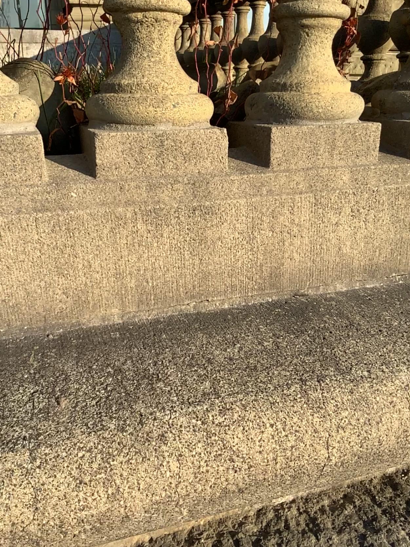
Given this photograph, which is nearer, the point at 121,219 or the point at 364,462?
the point at 364,462

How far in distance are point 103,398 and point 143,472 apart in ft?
0.32

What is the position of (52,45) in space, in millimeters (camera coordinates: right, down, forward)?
(-251, -376, 861)

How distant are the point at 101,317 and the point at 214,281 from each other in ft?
0.57

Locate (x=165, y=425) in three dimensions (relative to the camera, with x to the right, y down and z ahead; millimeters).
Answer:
(-43, 166, 568)

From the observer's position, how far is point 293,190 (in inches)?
30.8

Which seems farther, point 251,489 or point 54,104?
point 54,104

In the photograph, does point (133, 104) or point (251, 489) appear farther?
point (133, 104)

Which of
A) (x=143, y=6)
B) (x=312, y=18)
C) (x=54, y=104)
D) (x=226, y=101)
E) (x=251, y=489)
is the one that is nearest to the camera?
(x=251, y=489)

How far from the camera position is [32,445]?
530mm

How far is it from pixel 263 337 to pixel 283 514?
0.27 metres

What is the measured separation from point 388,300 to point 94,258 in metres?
0.46

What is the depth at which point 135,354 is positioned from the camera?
0.67 metres

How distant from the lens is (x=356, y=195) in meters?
0.82

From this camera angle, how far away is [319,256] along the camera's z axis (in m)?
0.83

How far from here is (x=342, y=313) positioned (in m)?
0.79

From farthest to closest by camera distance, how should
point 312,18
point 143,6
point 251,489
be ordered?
point 312,18, point 143,6, point 251,489

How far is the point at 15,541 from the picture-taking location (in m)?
0.51

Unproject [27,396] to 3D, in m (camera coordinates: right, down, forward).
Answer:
(-0.20, 0.14, 0.59)

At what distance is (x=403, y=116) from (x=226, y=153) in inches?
12.4

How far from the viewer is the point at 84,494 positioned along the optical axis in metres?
0.52

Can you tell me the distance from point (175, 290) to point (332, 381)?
10.2 inches

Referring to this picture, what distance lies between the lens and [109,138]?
70 centimetres
